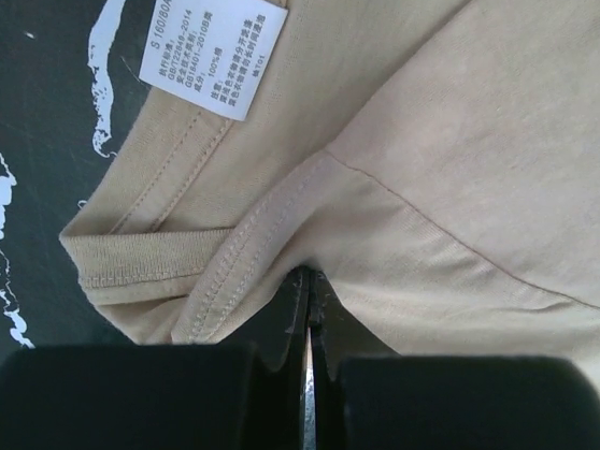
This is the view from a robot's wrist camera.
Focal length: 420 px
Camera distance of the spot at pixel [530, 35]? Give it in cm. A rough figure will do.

11 centimeters.

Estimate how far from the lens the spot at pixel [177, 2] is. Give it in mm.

109 millimeters.

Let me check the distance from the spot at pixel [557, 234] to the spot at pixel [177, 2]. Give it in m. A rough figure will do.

0.14 meters.

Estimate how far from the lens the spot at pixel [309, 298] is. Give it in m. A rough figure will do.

0.11 meters.

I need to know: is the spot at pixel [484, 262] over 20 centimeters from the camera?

No.

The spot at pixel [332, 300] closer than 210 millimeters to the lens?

Yes.

